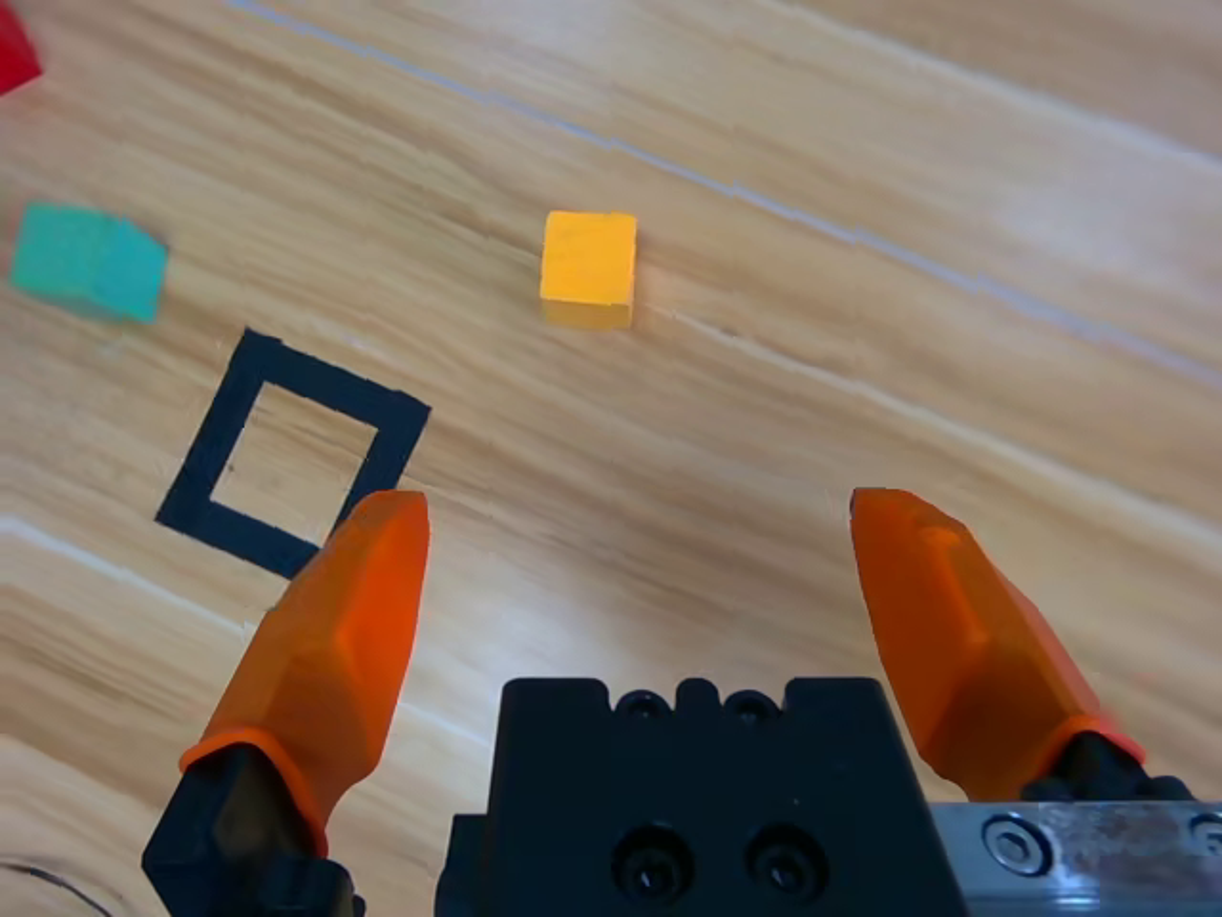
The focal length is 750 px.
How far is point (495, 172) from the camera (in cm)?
36.8
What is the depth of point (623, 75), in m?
0.371
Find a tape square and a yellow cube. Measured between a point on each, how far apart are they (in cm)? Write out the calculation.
Tape square: at (294, 451), depth ≈ 35.9 cm
Yellow cube: at (587, 264), depth ≈ 32.1 cm
Difference across the image ≈ 16.2 cm
Depth difference = 35.9 − 32.1 = 3.8 cm
Total distance = √(difference across the image² + depth difference²) = √(16.2² + 3.8²) = 16.6 cm
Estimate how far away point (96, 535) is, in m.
0.358
